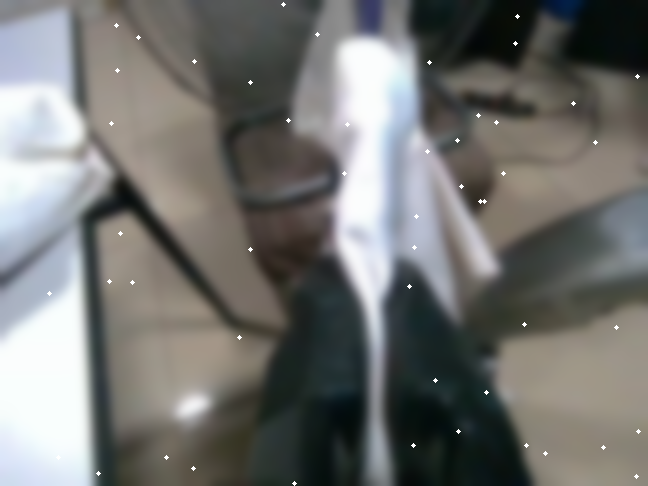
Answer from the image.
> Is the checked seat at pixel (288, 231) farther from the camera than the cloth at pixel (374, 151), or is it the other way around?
The checked seat.
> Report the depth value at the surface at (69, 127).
30.7 cm.
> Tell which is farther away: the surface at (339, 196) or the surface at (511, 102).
The surface at (511, 102).
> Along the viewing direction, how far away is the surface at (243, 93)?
54.9 cm.
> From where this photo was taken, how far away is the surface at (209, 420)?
86.5 cm.
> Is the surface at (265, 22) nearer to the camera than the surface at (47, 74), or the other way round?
The surface at (47, 74).
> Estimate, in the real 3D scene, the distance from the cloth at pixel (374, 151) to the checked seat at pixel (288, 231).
55.4 cm.
